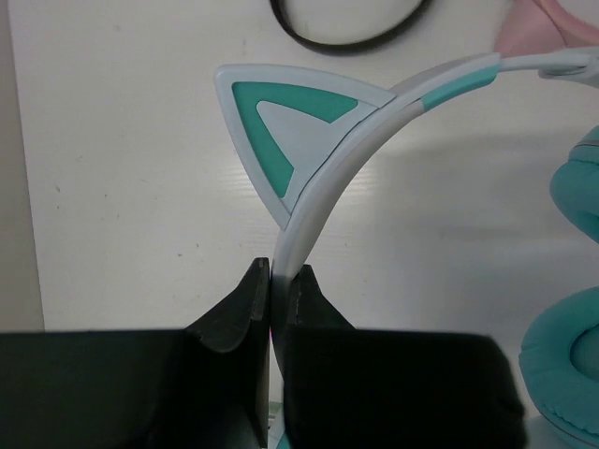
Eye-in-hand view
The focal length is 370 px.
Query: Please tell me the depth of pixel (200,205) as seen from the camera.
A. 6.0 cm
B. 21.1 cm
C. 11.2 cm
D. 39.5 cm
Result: D
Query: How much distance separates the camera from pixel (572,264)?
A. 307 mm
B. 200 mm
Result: A
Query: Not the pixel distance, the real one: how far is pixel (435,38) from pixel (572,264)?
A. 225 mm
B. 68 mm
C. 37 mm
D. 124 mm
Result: A
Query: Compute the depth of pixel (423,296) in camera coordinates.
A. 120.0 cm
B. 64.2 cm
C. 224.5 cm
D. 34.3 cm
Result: D
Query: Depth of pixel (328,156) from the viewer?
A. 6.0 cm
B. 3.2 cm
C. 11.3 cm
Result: C
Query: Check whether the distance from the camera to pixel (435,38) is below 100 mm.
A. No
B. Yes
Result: A
